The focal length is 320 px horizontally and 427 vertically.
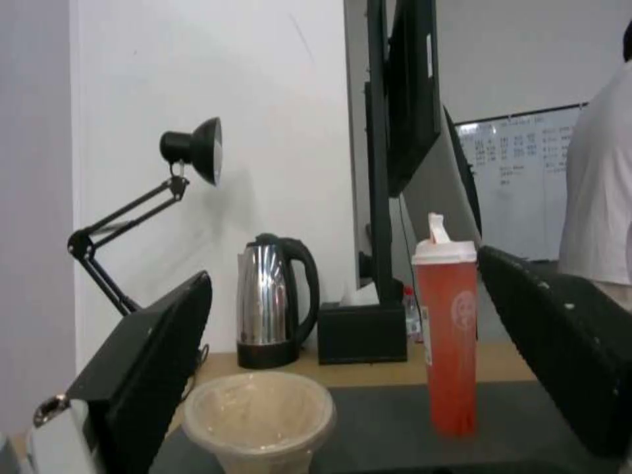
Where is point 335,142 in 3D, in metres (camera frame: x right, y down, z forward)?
(0.056, -0.205, 0.884)

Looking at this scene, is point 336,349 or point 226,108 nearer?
point 336,349

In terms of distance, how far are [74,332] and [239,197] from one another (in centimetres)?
60.8

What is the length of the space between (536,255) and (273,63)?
2.608 metres

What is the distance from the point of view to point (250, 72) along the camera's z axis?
3.048 ft

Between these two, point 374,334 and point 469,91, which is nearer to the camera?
point 374,334

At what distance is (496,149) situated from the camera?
2589 millimetres

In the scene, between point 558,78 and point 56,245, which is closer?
point 56,245

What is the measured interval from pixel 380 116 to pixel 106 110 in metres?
0.856

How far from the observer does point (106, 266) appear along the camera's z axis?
3.217 feet

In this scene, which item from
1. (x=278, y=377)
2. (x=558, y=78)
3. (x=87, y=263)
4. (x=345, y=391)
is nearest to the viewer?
(x=278, y=377)

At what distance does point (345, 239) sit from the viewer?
876 mm

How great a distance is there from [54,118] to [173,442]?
0.894 meters

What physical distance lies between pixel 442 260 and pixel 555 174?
9.247ft

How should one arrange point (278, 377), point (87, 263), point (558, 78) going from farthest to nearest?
1. point (558, 78)
2. point (87, 263)
3. point (278, 377)

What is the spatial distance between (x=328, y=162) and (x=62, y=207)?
31.66 inches

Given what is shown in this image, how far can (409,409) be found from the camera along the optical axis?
19.30 inches

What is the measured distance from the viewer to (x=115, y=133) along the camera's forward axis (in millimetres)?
988

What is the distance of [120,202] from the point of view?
0.981 meters

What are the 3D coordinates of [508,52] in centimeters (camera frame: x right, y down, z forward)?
(164.4, -121.0, 269.6)

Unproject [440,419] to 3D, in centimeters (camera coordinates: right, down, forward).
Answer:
(16.4, 17.5, 41.6)

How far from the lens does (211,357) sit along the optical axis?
87.6 cm

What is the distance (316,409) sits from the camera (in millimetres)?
344
